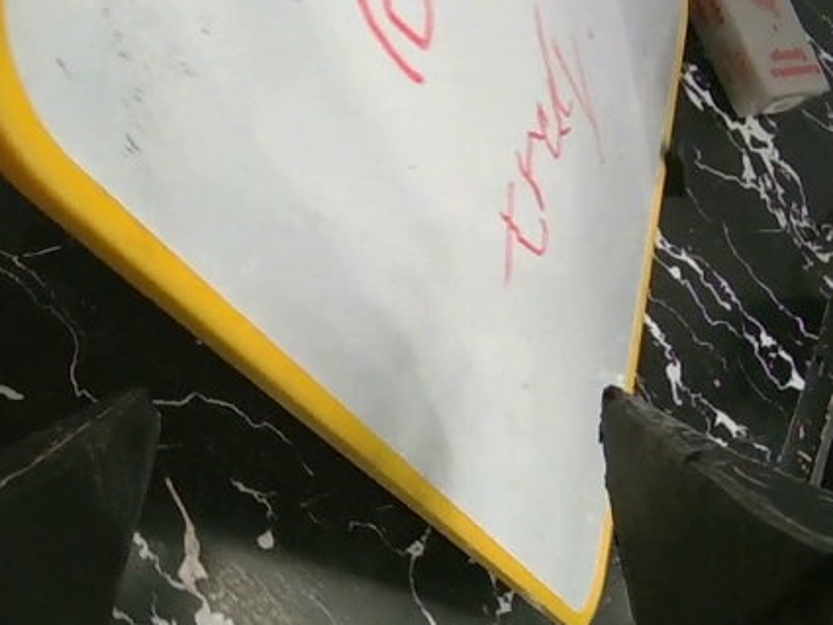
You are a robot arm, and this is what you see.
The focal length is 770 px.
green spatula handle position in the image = can't see any green spatula handle
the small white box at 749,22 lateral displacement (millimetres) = right by 224
